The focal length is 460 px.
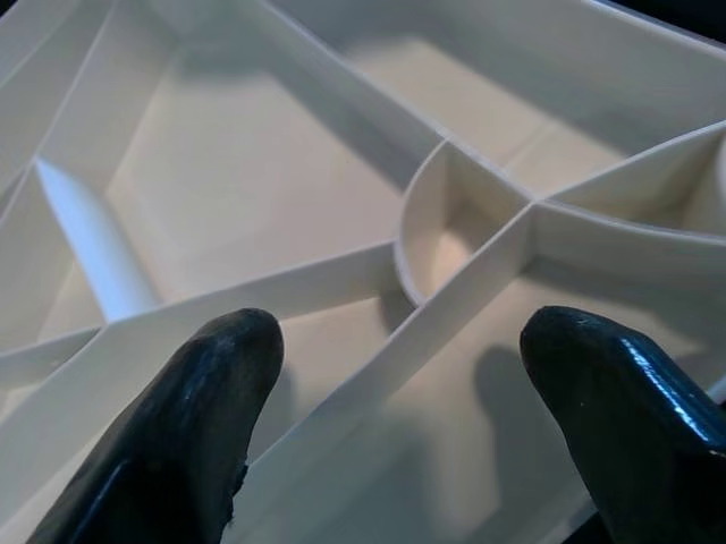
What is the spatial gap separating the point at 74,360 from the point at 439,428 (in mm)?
104

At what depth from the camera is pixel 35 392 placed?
12.6 cm

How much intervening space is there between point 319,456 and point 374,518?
0.065 feet

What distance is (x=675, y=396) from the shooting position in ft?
0.203

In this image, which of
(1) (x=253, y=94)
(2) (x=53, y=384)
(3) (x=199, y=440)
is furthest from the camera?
(1) (x=253, y=94)

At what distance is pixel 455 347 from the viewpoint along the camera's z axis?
121 millimetres

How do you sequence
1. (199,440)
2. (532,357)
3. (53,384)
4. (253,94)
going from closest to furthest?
(199,440) < (532,357) < (53,384) < (253,94)

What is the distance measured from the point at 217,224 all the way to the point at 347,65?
0.238ft

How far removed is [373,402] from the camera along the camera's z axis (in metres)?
0.121

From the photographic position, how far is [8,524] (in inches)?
5.60

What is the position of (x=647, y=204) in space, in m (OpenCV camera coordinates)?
(0.068, -0.017, 0.110)

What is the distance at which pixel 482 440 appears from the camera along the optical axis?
0.350ft

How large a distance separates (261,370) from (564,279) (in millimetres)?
76

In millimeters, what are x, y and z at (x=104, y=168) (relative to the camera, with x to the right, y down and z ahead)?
(-115, -47, 199)

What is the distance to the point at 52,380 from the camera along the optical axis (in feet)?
0.436

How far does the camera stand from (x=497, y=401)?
11.4 cm

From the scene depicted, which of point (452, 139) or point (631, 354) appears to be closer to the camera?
point (631, 354)

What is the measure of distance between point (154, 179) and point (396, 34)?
0.113 meters

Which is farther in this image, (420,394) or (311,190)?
(311,190)

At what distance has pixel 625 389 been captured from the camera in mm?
67

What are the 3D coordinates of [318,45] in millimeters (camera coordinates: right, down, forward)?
(-17, -79, 157)

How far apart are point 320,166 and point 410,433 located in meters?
0.095

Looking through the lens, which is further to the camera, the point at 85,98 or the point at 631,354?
the point at 85,98
